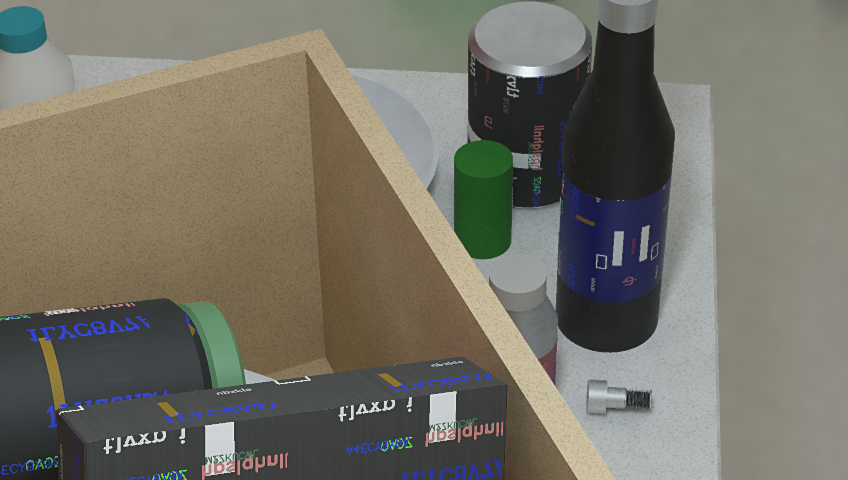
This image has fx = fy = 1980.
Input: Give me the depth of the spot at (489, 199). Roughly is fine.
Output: I'd estimate 1160 millimeters.
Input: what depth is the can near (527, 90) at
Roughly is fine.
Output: That's 1158 millimeters.
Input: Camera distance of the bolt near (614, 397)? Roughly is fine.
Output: It's about 1086 millimeters away.
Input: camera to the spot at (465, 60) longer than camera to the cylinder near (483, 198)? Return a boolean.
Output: True
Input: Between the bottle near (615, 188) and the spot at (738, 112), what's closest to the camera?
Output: That's the bottle near (615, 188).
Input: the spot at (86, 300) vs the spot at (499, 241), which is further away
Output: The spot at (499, 241) is the more distant one.
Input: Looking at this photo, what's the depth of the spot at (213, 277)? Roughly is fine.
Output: Around 1054 millimeters.
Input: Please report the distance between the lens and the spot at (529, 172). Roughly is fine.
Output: Somewhere near 1200 millimeters.
